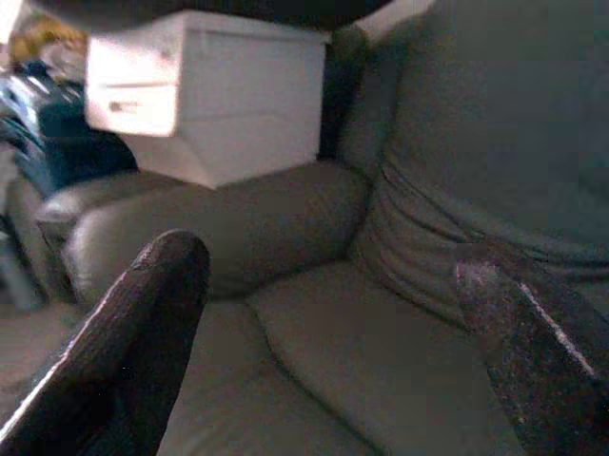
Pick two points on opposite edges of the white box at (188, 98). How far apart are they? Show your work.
Physical size ≈ 49.3 cm
Opposite edges: (86, 88), (319, 111)
Size in pixels = √((319 − 86)² + (111 − 88)²) = 234 px
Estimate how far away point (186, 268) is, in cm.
8.3
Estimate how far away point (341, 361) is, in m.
0.552
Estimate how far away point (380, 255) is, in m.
0.745
